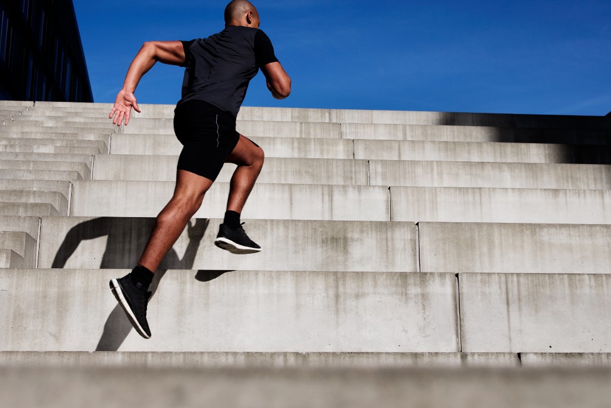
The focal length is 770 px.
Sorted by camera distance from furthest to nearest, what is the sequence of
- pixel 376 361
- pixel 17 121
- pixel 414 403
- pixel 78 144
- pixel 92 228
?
pixel 17 121
pixel 78 144
pixel 92 228
pixel 376 361
pixel 414 403

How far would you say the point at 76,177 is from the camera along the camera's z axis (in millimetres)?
6330

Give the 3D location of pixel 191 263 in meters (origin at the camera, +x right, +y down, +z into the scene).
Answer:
(-0.67, 0.35, 4.48)

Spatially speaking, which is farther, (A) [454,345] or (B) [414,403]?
(A) [454,345]

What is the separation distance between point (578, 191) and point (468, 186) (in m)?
1.14

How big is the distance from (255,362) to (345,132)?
573cm

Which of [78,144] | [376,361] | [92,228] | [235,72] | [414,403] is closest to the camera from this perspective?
[414,403]

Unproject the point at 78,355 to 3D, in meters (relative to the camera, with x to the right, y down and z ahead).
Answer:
(-0.89, 0.59, 3.02)

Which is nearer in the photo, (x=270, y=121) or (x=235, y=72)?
(x=235, y=72)

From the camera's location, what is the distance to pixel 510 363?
9.84ft

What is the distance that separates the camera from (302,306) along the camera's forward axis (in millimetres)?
3916

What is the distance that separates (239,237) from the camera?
376 cm

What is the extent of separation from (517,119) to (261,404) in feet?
28.2

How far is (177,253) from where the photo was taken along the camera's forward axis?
4478mm

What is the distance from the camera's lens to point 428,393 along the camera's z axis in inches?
40.0

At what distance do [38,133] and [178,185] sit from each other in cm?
557

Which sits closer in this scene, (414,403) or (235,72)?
(414,403)

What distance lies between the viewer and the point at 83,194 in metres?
5.64

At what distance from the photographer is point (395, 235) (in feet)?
15.2

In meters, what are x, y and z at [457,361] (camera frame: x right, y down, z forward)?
(0.59, 0.61, 3.03)

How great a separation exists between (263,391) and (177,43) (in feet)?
9.82

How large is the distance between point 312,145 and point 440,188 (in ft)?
6.80

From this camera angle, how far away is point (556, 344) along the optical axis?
394cm
